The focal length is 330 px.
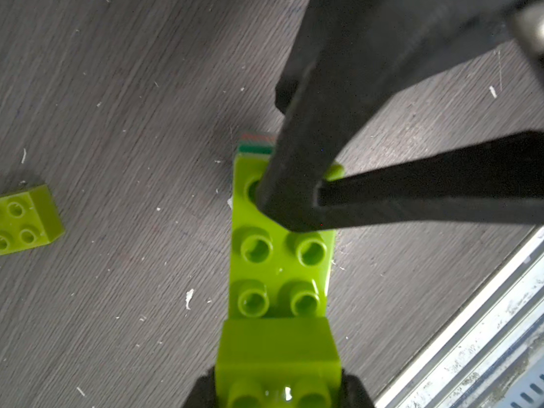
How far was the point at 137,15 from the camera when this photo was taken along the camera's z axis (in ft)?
0.620

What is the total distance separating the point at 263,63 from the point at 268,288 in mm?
147

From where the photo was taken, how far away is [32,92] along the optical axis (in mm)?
194

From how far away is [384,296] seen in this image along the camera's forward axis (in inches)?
9.94

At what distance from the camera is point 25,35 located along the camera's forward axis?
0.187 m

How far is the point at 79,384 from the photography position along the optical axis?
24.7 centimetres

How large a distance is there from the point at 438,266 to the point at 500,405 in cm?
14.9

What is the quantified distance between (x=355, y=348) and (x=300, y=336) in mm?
199

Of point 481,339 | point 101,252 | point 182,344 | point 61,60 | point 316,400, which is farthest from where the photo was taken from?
point 481,339

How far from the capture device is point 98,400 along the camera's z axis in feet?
0.827

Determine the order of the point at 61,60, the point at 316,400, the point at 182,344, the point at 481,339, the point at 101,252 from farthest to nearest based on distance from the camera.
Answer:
the point at 481,339 > the point at 182,344 > the point at 101,252 > the point at 61,60 > the point at 316,400

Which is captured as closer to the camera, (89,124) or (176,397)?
(89,124)

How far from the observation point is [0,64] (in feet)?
0.621

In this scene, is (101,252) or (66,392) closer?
(101,252)

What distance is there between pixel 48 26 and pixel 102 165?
0.250 ft

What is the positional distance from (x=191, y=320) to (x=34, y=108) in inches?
6.43

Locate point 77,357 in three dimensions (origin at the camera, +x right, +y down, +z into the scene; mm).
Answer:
(-144, 107, 241)

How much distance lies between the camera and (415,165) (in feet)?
0.235

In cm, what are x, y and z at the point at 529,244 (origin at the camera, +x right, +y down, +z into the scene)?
(19.7, 3.0, 25.1)

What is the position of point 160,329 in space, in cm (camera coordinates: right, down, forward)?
(-8.2, 8.7, 24.1)

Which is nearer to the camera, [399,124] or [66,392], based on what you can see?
[399,124]

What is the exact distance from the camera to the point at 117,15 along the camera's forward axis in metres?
0.188

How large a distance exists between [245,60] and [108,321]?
194 millimetres
